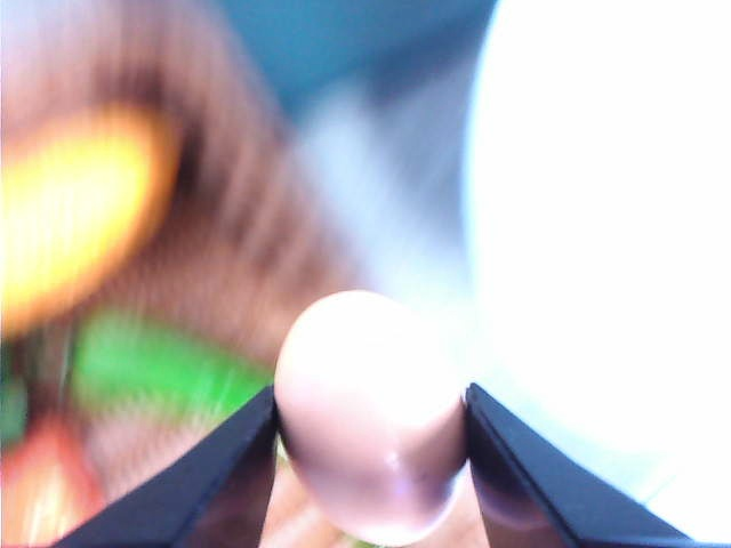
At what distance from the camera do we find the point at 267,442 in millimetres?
107

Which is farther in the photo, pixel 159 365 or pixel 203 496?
pixel 159 365

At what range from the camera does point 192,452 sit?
0.301ft

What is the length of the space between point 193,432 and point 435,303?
0.138m

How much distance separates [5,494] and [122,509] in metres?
0.178

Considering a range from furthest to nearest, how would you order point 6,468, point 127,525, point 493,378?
point 493,378 → point 6,468 → point 127,525

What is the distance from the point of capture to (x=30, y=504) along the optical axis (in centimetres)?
20.4

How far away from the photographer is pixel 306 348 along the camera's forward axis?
11.6cm

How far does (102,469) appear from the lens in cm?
23.1

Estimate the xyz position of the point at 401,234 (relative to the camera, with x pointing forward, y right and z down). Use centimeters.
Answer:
(29.0, 1.2, -2.2)

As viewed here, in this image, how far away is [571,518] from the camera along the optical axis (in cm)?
7.2

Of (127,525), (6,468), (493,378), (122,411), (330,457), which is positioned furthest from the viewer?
(493,378)

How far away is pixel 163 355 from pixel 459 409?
16.9cm

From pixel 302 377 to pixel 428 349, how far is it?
1.13 inches

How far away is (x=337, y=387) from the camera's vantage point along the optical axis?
0.361 feet

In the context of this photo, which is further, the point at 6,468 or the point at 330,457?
the point at 6,468

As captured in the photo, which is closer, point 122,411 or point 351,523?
point 351,523

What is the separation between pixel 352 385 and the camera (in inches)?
4.31

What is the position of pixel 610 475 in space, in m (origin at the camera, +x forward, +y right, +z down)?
(0.289, 0.127, 0.112)

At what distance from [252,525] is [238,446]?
0.063 feet

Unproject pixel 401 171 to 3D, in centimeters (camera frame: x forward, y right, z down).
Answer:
(29.6, 1.2, -5.8)

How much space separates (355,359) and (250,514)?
3.6 cm

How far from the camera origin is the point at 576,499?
7.6 cm
